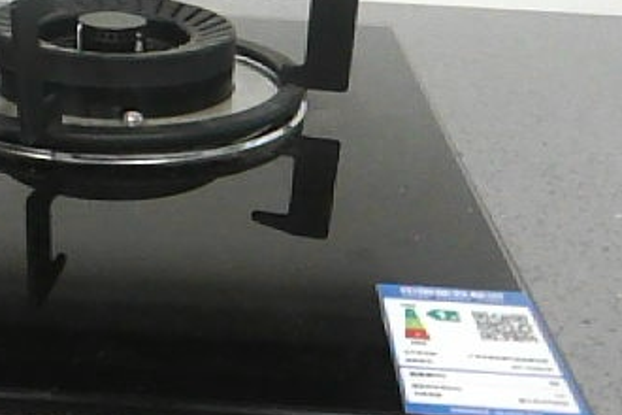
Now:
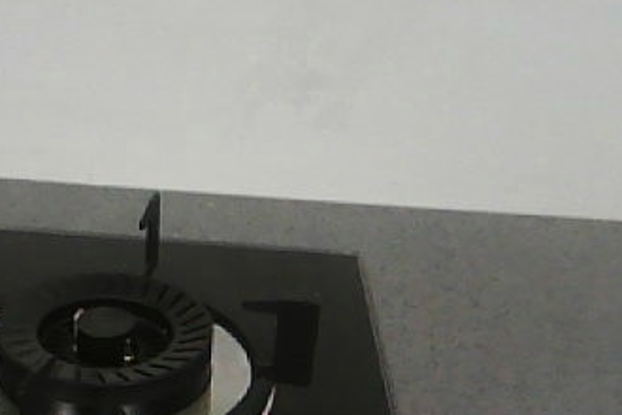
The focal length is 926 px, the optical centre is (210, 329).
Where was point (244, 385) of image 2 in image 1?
[270, 93]
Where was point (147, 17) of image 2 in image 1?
out of view
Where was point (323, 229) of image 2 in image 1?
hidden
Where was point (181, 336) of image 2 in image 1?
[200, 37]
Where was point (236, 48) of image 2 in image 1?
out of view
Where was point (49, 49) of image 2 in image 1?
out of view
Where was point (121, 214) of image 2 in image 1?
hidden
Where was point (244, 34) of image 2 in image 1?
out of view
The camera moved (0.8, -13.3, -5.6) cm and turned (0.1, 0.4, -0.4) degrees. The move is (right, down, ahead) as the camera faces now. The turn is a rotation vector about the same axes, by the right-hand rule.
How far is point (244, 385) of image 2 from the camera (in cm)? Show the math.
Match in image 1: (270, 93)
Lens distortion: small
Without the rotation = (270, 93) rotated by (-0.1, -0.4, 0.4) degrees = (265, 95)
Parallax in y = 95 − 385 = -290 px
Pixels from centre = 95 − 329 = -234 px
Depth = (focal length × move down − pixels from centre × move ahead) ÷ parallax = (926 × (-13.3) − (-234) × (-5.6)) ÷ (-290) = (-12315.8 − 1310.4) ÷ (-290) = -13626.2 ÷ (-290) = 47.0 cm
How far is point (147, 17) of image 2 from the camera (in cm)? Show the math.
Match in image 1: out of view, so can't triangulate
Depth by eye ≈ 65.9 cm
